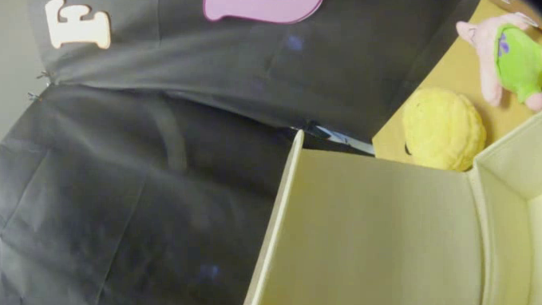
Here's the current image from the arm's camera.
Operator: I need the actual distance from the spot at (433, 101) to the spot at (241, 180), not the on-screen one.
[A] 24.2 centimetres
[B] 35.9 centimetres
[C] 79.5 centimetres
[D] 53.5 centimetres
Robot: D
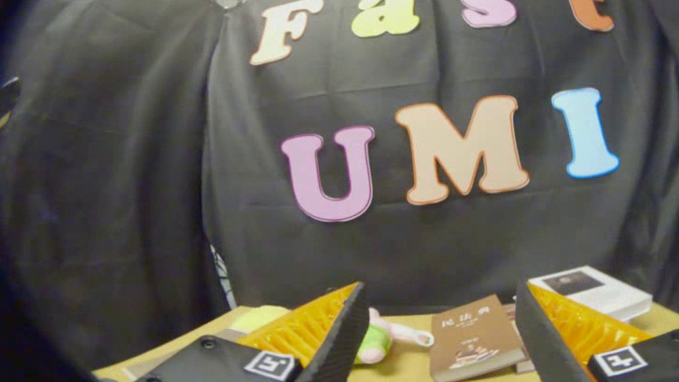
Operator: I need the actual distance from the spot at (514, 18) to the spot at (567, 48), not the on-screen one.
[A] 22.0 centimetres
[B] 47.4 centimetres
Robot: A
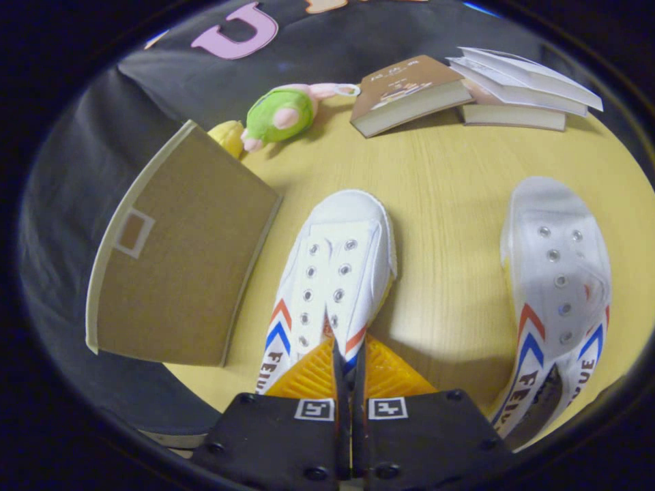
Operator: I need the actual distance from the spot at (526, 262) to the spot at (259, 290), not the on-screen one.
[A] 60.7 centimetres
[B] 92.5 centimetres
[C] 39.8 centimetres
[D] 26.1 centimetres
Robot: D
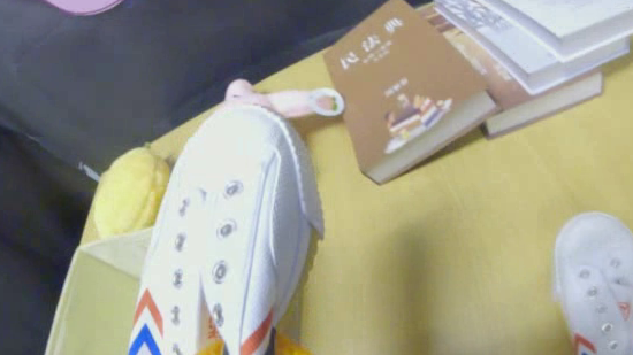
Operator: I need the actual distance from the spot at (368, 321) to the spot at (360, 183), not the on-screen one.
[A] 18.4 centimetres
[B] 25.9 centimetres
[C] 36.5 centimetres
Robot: A
